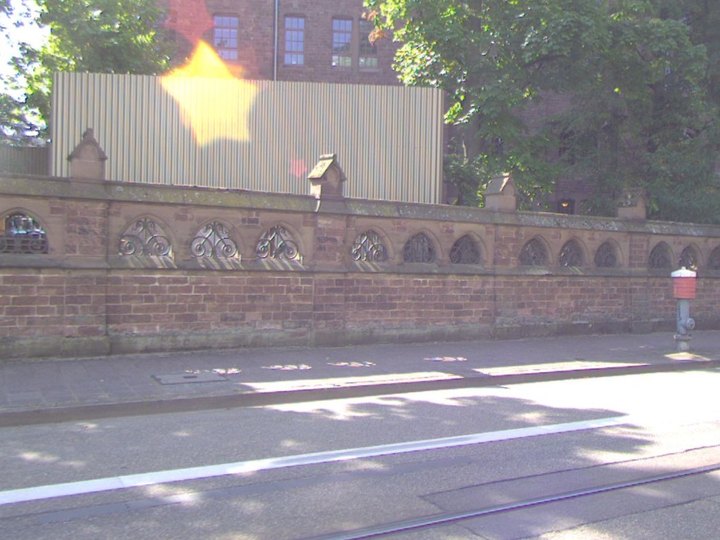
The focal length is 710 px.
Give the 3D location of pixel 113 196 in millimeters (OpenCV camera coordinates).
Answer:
(-3262, -932, 9420)

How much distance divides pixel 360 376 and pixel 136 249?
3.59 m

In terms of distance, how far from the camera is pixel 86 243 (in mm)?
9236

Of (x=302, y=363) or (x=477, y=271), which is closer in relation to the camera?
(x=302, y=363)

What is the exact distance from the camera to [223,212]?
1015 centimetres

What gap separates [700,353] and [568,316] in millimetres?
2550

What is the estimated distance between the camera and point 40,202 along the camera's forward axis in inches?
356

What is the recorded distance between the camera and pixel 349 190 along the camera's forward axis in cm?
1365

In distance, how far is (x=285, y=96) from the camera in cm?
1352

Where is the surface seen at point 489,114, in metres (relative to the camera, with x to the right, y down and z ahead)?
(2.89, -3.35, 15.84)

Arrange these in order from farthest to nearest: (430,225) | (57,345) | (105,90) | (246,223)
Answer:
(105,90) → (430,225) → (246,223) → (57,345)

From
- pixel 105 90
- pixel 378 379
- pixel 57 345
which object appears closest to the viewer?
pixel 378 379

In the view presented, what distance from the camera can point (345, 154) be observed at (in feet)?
44.6

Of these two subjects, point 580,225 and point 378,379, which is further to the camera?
point 580,225

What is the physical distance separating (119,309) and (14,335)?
4.26 feet

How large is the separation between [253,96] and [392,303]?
486 centimetres

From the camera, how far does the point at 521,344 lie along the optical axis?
37.8ft

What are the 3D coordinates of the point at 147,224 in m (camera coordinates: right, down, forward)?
(-3.53, -0.73, 11.80)

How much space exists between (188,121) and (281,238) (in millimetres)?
3942

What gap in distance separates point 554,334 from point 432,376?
4559 mm

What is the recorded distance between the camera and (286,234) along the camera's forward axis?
12235 mm

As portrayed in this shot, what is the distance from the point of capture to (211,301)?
10134 mm
